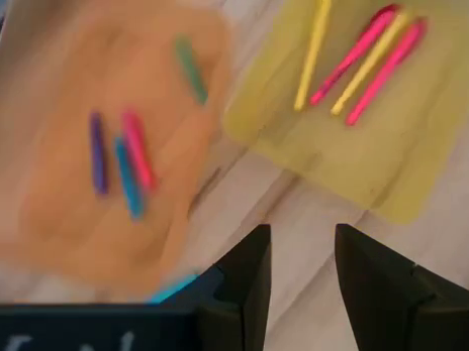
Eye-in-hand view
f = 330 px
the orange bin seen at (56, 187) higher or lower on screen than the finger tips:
higher
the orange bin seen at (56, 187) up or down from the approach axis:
down
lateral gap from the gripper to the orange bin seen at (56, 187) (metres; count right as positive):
-0.24
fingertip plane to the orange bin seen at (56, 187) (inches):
9
